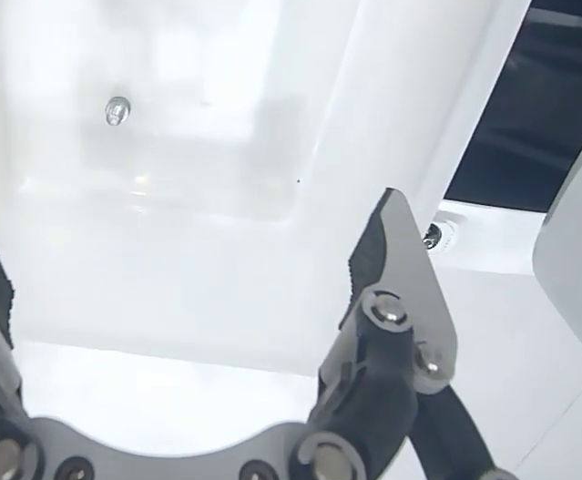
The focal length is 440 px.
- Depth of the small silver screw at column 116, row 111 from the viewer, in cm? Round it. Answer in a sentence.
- Measured from the camera, the small silver screw at column 116, row 111 is 21 cm away.
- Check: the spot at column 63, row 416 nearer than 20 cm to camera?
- nope
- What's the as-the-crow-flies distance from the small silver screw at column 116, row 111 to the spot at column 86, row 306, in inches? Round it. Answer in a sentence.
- The spot at column 86, row 306 lies at a distance from the small silver screw at column 116, row 111 of about 6 in.
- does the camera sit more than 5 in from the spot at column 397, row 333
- nope
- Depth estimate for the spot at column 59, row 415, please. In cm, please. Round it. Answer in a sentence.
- The camera is separated from the spot at column 59, row 415 by 35 cm.
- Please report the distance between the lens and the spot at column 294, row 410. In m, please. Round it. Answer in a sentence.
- From where the picture was taken, the spot at column 294, row 410 is about 0.39 m away.
